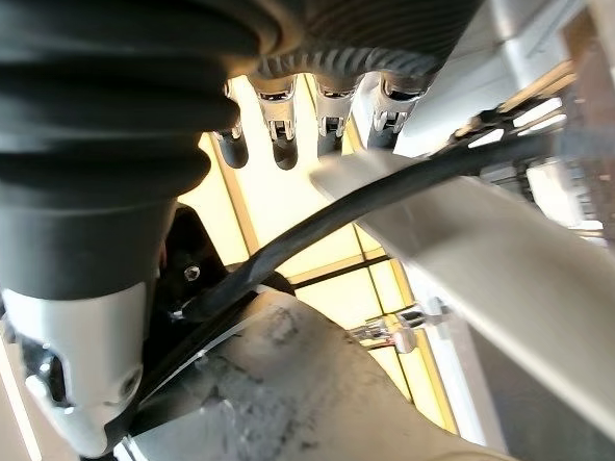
**Of the two, the spot at (80, 374) and the spot at (233, 333), which one is farther back?**
the spot at (233, 333)

**Guess how far the spot at (523, 302) is from the lens. No need to be exact.**
Estimated at 0.08 metres.

**Farther one, the spot at (228, 333) or the spot at (380, 40)?**
The spot at (228, 333) lies farther out.

**What depth does the camera see the spot at (60, 298) at? No need to be exact.**
Depth: 0.06 metres.

**Estimate depth: the spot at (190, 401). No need to be exact.**
Approximately 0.10 metres.

